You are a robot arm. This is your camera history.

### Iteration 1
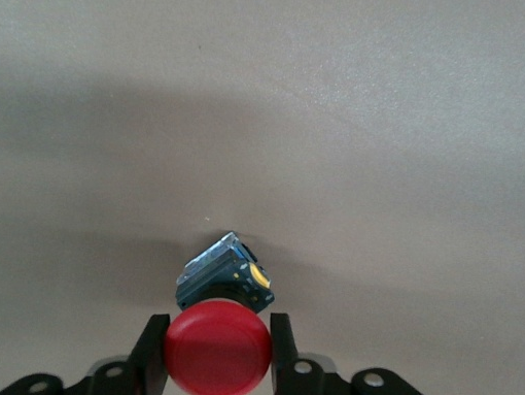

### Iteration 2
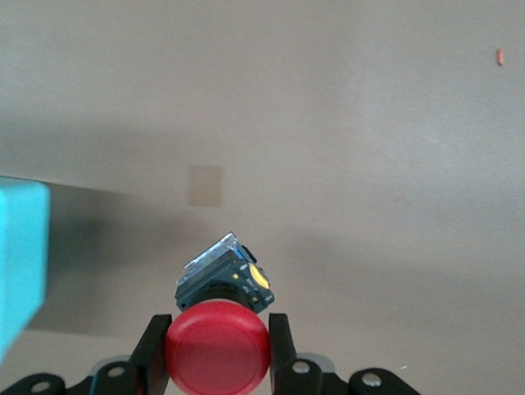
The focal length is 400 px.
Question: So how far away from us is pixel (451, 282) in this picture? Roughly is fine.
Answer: 32cm

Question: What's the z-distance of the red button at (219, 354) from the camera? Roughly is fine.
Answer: 15cm

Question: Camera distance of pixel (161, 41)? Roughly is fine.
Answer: 27cm

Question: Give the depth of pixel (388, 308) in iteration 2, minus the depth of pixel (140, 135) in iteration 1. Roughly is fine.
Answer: 13cm

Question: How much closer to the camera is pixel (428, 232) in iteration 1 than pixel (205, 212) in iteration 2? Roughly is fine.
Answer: 8cm

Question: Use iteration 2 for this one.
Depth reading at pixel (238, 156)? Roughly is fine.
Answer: 29cm

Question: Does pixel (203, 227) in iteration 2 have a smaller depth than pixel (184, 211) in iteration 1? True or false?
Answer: false

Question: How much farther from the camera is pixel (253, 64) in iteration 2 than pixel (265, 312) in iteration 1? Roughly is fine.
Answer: 6cm

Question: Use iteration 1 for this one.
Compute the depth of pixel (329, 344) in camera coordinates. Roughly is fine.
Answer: 23cm

